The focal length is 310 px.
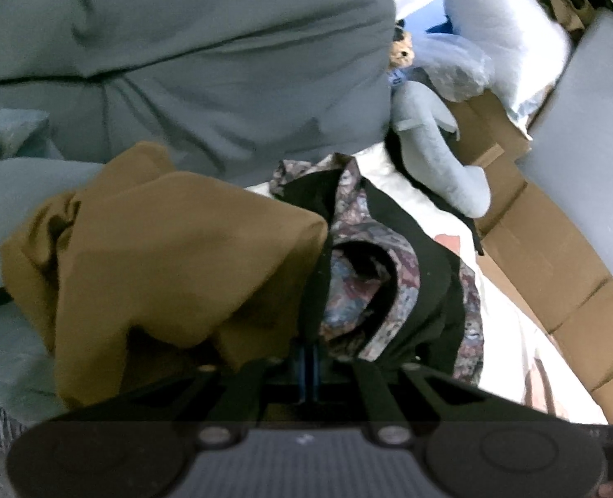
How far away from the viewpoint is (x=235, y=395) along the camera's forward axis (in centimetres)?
7.3

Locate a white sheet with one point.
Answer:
[510, 320]

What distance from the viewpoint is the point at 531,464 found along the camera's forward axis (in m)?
0.036

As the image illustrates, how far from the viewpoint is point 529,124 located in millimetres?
540

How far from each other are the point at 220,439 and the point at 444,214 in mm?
576

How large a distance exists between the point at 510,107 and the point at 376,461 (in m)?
0.720

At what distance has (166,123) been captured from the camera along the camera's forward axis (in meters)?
0.319

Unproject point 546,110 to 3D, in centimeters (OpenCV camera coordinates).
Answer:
(54.8, -32.8, 49.0)

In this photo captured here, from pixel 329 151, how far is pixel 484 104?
0.392m

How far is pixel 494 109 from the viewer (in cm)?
53.8

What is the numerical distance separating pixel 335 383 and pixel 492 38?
0.721m

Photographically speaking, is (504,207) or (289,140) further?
(504,207)

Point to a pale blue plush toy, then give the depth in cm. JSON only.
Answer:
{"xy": [439, 147], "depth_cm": 50.0}

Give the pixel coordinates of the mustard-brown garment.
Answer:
(175, 263)

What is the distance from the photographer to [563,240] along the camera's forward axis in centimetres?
50.0

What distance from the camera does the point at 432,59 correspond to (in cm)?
52.9

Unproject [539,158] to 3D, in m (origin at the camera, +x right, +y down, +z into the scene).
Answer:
(0.537, -0.219, 0.541)

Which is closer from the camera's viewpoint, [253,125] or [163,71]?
[163,71]

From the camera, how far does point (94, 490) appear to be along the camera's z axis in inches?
1.21

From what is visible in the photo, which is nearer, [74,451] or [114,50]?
[74,451]
